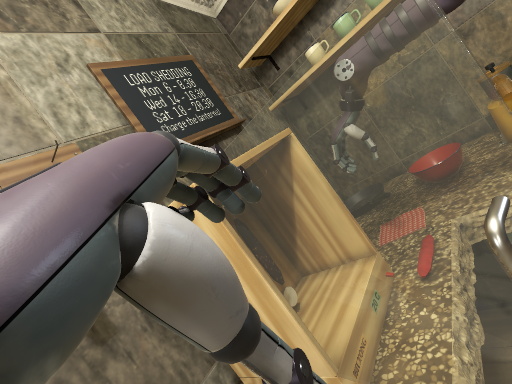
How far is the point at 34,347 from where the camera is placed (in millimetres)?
52

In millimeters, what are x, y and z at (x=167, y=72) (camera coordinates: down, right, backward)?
(-509, -377, -1230)

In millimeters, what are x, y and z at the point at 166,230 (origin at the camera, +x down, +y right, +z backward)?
(11, -25, -82)

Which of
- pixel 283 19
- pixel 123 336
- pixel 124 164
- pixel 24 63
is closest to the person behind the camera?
pixel 124 164

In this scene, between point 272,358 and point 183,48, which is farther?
point 183,48

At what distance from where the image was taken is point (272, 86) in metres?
1.740

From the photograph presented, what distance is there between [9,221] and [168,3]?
176.5 centimetres

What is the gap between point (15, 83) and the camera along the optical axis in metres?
0.829

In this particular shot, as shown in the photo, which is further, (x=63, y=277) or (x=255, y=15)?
(x=255, y=15)

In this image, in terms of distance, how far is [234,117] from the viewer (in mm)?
1396

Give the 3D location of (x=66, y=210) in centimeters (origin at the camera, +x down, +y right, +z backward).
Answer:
(0.4, -4.3, -6.5)

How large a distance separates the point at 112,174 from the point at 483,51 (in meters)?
1.599

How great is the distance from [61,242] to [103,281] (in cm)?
1.3

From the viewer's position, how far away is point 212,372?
82.9cm

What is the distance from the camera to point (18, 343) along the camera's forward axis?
5.0 cm

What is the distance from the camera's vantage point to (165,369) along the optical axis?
2.482 ft

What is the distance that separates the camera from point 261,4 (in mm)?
1574

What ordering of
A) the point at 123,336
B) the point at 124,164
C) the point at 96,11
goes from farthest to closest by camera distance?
the point at 96,11
the point at 123,336
the point at 124,164

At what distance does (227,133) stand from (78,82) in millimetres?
600

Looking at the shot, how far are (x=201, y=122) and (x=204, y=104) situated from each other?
11.5cm

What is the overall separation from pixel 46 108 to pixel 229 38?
3.937 feet

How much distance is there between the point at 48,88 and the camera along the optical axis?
0.883m

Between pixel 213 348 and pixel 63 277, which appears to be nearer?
pixel 63 277
